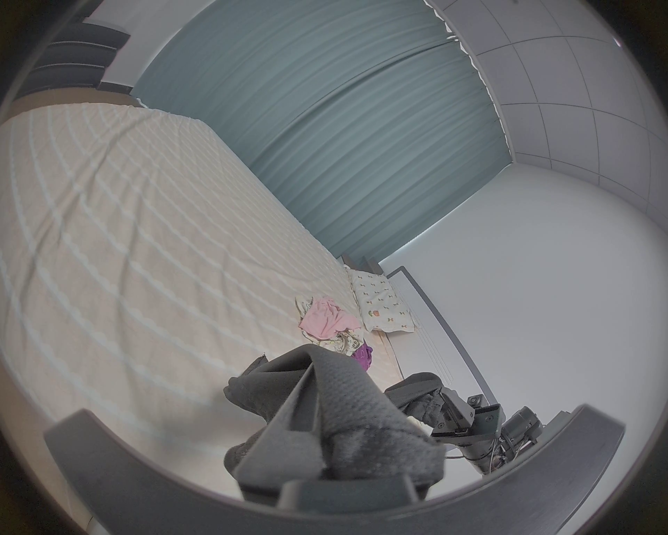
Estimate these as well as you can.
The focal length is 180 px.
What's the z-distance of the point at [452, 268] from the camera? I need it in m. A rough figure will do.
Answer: 1.3 m
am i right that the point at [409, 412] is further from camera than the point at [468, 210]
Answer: No
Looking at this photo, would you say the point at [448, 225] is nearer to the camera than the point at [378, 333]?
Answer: No
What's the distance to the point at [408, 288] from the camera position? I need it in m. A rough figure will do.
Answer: 1.5 m
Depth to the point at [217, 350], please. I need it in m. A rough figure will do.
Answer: 0.3 m
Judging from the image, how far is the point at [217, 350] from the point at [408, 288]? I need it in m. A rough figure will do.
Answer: 1.5 m
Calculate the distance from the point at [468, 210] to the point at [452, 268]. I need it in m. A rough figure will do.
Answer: 0.8 m
